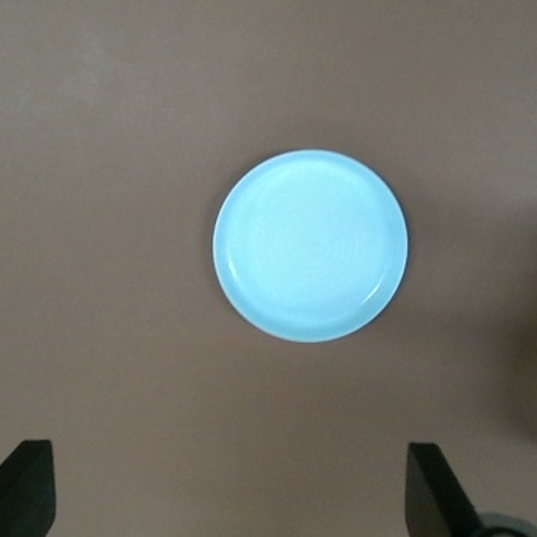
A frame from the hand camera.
Quick check: fingertips to the blue plate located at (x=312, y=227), along the approach axis, how far? ~16.7 in.
How far must I translate sideways so my jaws align with the blue plate? 2.1 in right.
In the wrist-mounted camera's picture, how far above or below the tool's aim does the blue plate appear? 1.9 in up.
